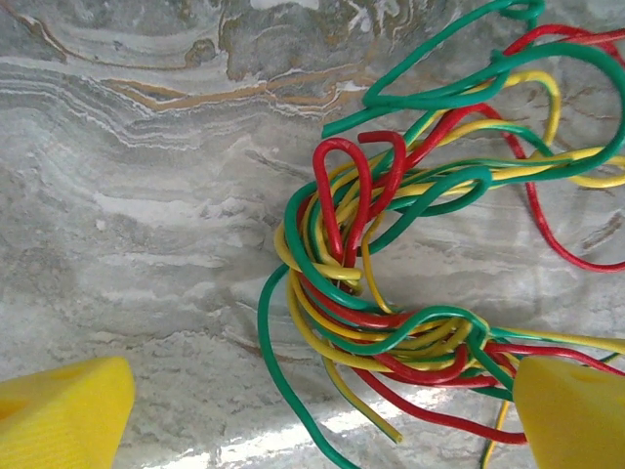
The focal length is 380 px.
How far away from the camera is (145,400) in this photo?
0.105 metres

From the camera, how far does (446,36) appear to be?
13.2cm

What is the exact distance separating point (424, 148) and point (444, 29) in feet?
0.175

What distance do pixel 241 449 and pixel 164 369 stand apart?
0.108 ft

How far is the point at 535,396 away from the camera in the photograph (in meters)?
0.086

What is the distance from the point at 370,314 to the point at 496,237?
6.5 centimetres

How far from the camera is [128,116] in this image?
0.105 m

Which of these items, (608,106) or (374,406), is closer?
(374,406)

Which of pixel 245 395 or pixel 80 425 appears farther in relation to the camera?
pixel 245 395

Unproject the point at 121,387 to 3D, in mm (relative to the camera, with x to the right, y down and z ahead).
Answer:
(-47, 36, 91)

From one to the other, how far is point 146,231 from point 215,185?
0.023 m

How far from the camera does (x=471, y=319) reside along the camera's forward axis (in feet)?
0.349

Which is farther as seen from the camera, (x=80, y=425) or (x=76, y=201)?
(x=76, y=201)

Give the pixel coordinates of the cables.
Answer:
(389, 320)

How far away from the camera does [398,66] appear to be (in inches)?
4.98

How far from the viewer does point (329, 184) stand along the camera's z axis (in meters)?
0.094

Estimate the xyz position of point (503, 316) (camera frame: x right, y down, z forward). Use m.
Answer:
(0.066, 0.029, 0.136)

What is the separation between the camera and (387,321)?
99mm
